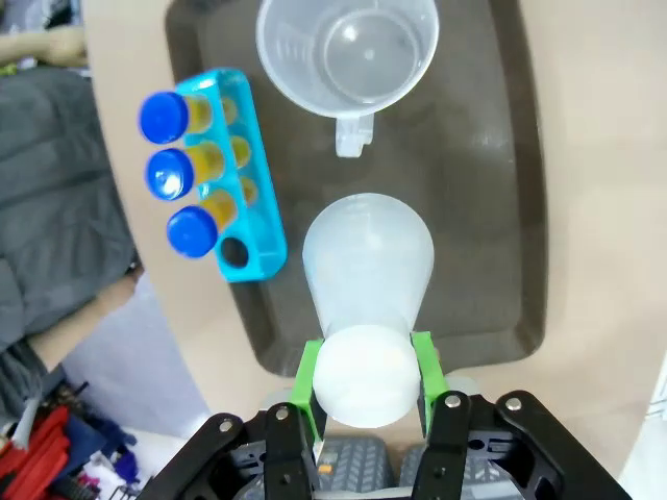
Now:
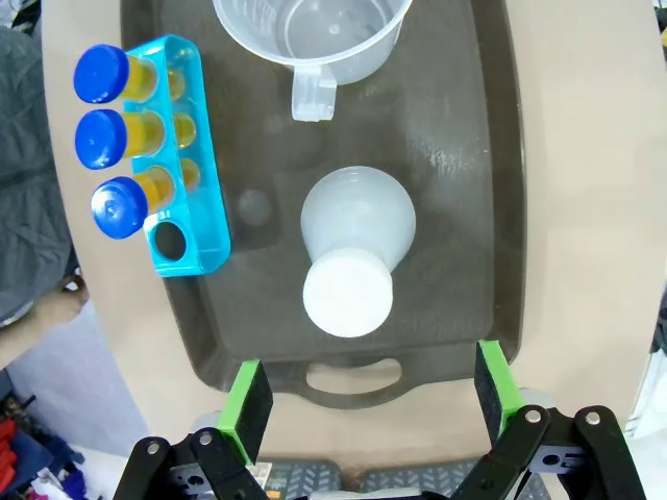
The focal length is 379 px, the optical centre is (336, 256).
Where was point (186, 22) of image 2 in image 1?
[229, 48]
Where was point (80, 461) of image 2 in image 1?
[132, 443]
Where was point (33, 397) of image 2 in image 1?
[86, 384]
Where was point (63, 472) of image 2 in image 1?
[115, 454]
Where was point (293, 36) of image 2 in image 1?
[332, 60]
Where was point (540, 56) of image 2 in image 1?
[561, 67]
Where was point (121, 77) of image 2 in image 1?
[183, 120]
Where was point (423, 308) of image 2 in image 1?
[459, 300]
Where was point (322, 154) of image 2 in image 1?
[365, 168]
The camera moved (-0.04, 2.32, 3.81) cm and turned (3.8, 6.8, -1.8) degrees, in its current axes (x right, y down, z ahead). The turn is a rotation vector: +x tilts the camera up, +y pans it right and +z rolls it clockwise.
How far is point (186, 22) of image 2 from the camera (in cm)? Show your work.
Match in image 1: (229, 48)
Lens distortion: too large to triangulate
Depth by eye ≈ 24.7 cm
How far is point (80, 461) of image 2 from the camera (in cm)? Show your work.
Match in image 1: (132, 443)
Lens distortion: too large to triangulate
Depth by eye ≈ 193.7 cm
